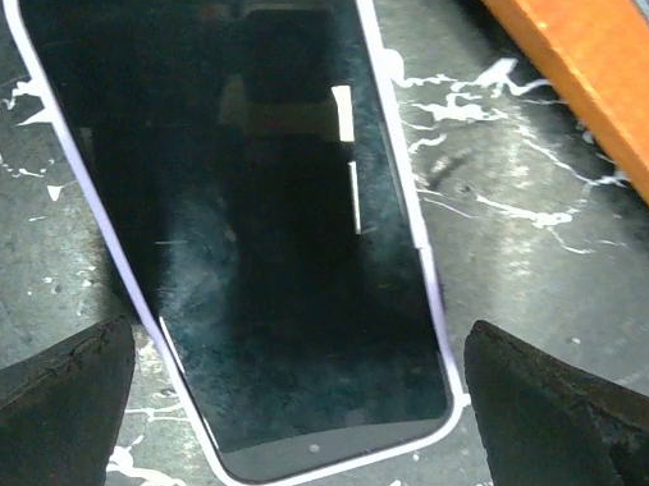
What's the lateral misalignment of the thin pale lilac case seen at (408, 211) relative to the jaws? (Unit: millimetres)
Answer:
28 mm right
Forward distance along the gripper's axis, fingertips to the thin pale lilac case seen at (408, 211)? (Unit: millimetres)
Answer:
approx. 17 mm
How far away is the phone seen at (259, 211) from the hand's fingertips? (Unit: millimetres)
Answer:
approx. 36 mm
